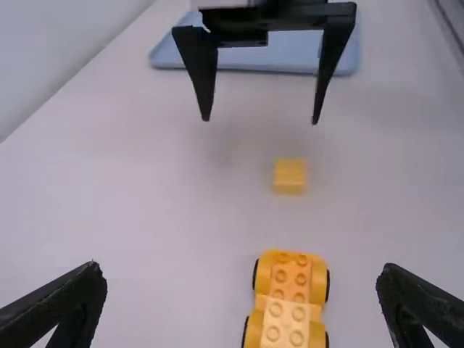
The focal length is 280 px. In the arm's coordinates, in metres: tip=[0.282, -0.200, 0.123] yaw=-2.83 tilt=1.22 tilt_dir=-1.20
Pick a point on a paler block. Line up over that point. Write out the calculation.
Paler block: at (285, 321)
Spot straight below the gripper: below the image
Offset right in the image ≈ 0.013 m
Offset up in the image ≈ 0.020 m
Image right, in the arm's axes = (cos(yaw), sin(yaw)) = (cos(-2.83), sin(-2.83)) = (-0.952, -0.307)
Image up, in the arm's axes = (-sin(yaw), cos(yaw)) = (0.307, -0.952)
Move = offset right × image right + offset up × image up = 0.013 × (-0.952, -0.307) + 0.020 × (0.307, -0.952) = (-0.006, -0.023) m
Goal = tip + move = (0.282, -0.200) + (-0.006, -0.023) = (0.276, -0.223) m
Length of the move = √((-0.006)² + (-0.023)²) = 0.024 m
Lined up before moving (within 0.02 m)? 0.024 ≥ 0.02, so no
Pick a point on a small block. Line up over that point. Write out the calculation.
Small block: at (289, 176)
Spot straight below the gripper: below the image
Offset right in the image ≈ 0.034 m
Offset up in the image ≈ 0.167 m
Image right, in the arm's axes = (cos(yaw), sin(yaw)) = (cos(-2.83), sin(-2.83)) = (-0.952, -0.307)
Image up, in the arm's axes = (-sin(yaw), cos(yaw)) = (0.307, -0.952)
Move = offset right × image right + offset up × image up = 0.034 × (-0.952, -0.307) + 0.167 × (0.307, -0.952) = (0.019, -0.169) m
Goal = tip + move = (0.282, -0.200) + (0.019, -0.169) = (0.301, -0.369) m
Length of the move = √(0.019² + (-0.169)²) = 0.170 m
Lined up before moving (within 0.02 m)? 0.170 ≥ 0.02, so no
